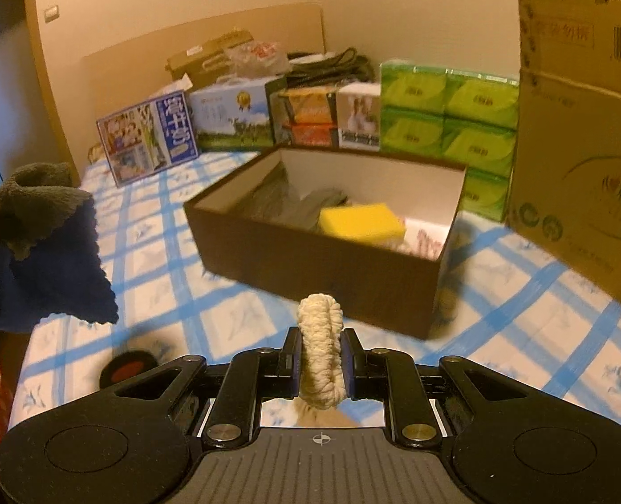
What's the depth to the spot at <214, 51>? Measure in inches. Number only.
50.6

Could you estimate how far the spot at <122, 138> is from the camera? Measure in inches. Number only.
32.2

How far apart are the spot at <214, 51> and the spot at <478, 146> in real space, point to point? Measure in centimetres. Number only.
130.8

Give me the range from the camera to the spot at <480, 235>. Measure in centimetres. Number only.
48.6

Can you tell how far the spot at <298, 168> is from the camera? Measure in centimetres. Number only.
60.3

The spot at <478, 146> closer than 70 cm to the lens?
Yes

